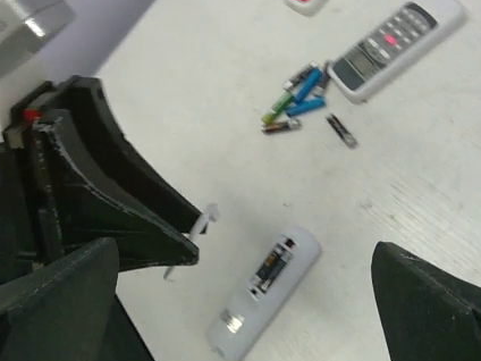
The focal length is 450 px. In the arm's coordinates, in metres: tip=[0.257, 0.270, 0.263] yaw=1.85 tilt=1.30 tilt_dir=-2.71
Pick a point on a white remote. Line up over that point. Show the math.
White remote: at (433, 15)
Going straight down, the gripper lands at: (400, 326)
Error right in the image ≈ 0.072 m
Error up in the image ≈ 0.282 m
Image right, in the arm's axes = (cos(yaw), sin(yaw)) = (cos(1.85), sin(1.85)) = (-0.276, 0.961)
Image up, in the arm's axes = (-sin(yaw), cos(yaw)) = (-0.961, -0.276)
Move = error right × image right + error up × image up = 0.072 × (-0.276, 0.961) + 0.282 × (-0.961, -0.276) = (-0.291, -0.009) m
Target = tip + move = (0.257, 0.270) + (-0.291, -0.009) = (-0.034, 0.261) m
Length of the move = √((-0.291)² + (-0.009)²) = 0.291 m
Lined up before moving (within 0.02 m)? 0.291 ≥ 0.02, so no
